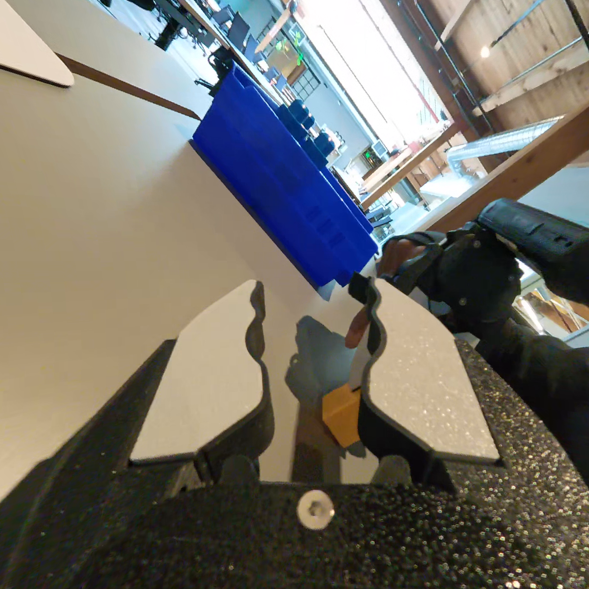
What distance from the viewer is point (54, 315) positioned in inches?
5.43

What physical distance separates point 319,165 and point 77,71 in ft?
0.842

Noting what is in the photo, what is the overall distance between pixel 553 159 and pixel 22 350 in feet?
6.812

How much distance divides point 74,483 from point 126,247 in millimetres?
164

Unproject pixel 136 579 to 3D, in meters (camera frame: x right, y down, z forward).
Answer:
(-0.022, 0.041, 0.042)

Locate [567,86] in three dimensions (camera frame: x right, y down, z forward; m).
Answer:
(3.185, -2.395, 3.291)

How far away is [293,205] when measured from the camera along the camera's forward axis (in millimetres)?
405

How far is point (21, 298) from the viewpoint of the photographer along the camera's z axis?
13.3 cm

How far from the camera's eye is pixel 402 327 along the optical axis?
0.096 m

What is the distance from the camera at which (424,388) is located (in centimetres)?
7.4

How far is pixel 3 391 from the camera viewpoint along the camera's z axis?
10.9cm

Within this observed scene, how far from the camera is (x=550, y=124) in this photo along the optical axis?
2.808 metres

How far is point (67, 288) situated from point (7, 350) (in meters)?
0.040

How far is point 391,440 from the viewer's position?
6.5 cm

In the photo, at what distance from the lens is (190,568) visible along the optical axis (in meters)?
0.043

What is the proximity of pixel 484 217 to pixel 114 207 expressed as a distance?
0.856ft

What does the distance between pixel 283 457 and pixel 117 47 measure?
519 mm

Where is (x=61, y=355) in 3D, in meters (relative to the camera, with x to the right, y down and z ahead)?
(-0.094, 0.026, 0.130)
